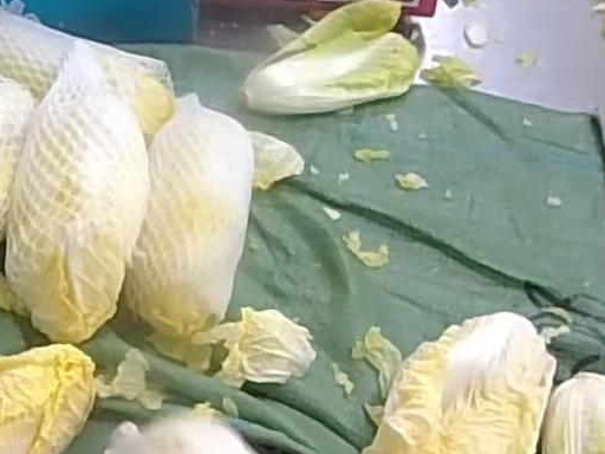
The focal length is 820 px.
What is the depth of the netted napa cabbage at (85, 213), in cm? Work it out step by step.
Endpoints: (104, 72), (36, 328)
Actual size ~ 22.8 cm
Size in the image = sqrt((104 - 36)**2 + (328 - 72)**2) = 265 px
Depth = focal length * actual size / size in the image = 820 * 22.8 / 265 = 70.6 cm
